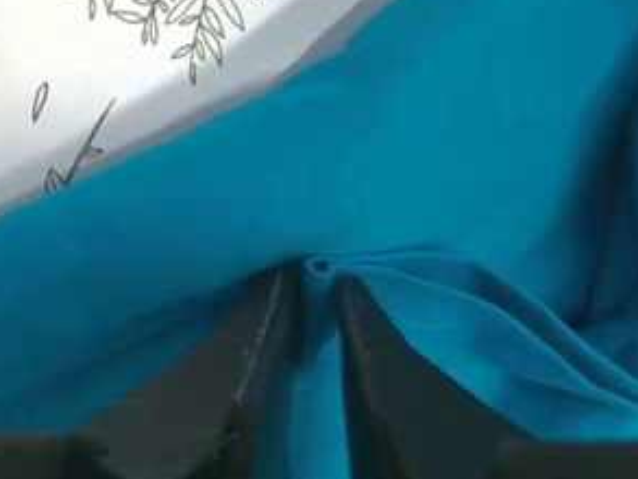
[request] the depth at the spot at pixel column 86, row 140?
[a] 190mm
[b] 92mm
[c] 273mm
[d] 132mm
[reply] d
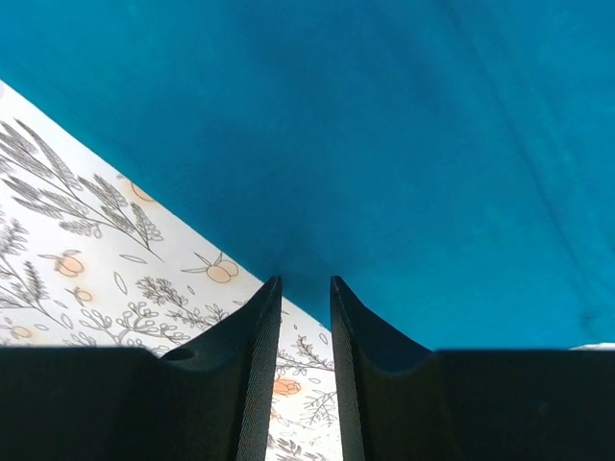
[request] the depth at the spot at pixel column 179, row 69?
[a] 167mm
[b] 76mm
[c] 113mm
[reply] c
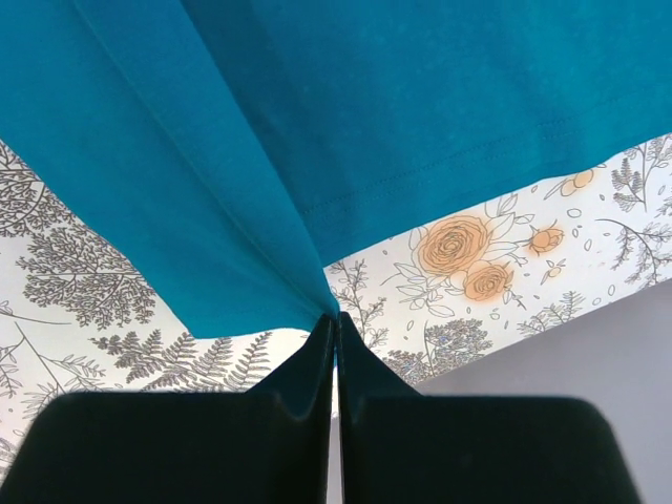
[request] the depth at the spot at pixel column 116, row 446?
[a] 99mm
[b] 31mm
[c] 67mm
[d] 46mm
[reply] b
